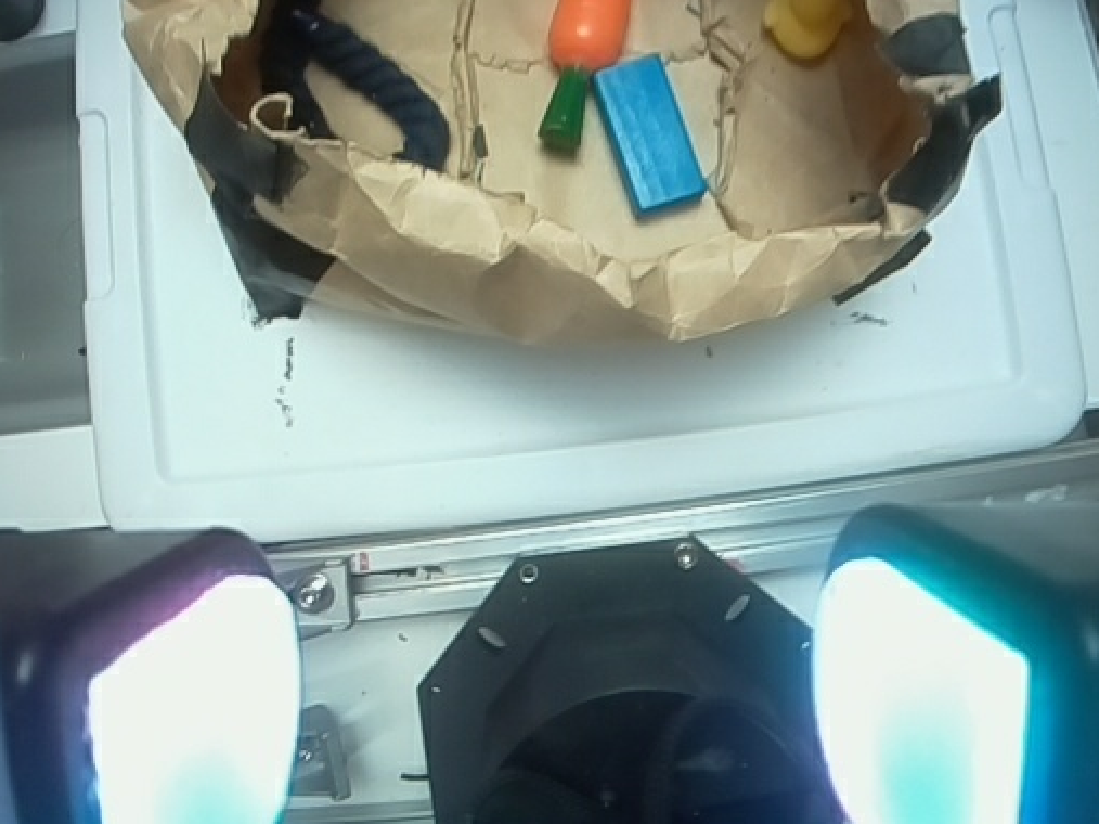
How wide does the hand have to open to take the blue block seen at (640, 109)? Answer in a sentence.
My estimate is 30 mm.
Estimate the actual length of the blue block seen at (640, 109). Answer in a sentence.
I make the blue block seen at (640, 109) about 60 mm.
